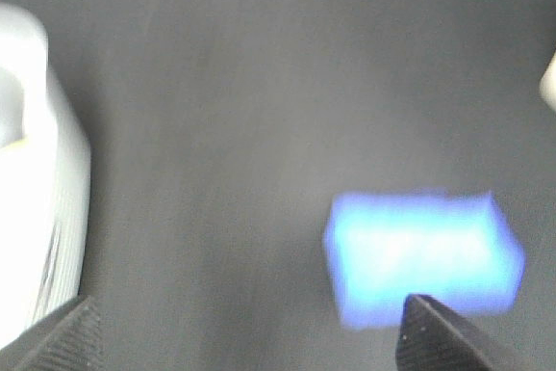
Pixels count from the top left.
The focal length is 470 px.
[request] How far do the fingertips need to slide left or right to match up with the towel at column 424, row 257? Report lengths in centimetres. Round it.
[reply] right: 19
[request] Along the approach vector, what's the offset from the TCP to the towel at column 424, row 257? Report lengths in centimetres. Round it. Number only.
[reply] 35
